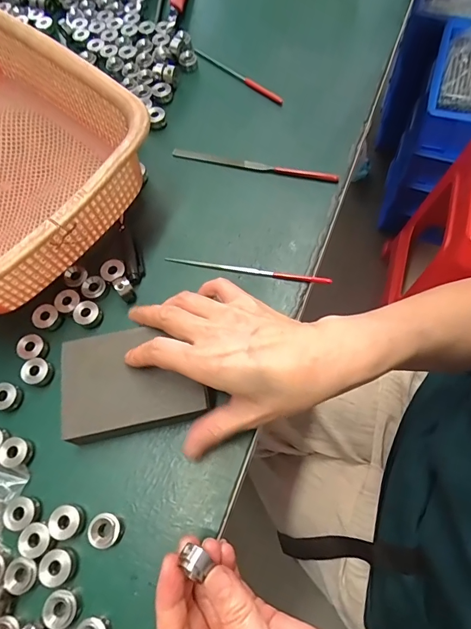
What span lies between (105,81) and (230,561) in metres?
0.34

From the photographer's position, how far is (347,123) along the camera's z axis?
49.9 cm

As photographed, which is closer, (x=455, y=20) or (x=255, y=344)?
(x=255, y=344)

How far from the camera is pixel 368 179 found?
1246mm

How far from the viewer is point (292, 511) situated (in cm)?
45.6

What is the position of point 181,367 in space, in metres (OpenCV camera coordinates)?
(-0.032, 0.032, 0.241)

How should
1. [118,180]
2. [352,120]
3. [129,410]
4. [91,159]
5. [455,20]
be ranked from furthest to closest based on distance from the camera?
[455,20]
[352,120]
[91,159]
[118,180]
[129,410]

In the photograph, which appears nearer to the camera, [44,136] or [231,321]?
[231,321]

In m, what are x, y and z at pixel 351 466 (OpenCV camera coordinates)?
(0.135, 0.175, 0.463)

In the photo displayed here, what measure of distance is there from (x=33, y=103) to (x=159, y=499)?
392mm

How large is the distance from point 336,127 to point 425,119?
1.468 feet

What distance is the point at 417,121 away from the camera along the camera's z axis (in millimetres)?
856

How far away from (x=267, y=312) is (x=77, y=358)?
137mm

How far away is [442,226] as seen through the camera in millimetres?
1047

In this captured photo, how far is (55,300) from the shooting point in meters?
0.32

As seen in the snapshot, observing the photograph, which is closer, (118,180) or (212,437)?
(212,437)

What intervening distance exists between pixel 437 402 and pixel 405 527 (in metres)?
0.12

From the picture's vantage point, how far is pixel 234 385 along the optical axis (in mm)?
235

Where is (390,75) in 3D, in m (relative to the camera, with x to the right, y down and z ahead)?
(0.446, -0.683, 1.139)

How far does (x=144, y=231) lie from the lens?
0.35 m

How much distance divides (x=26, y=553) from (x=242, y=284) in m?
0.23

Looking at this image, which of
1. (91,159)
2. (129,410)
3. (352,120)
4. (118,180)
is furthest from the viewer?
(352,120)

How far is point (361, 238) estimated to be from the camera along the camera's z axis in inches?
43.50
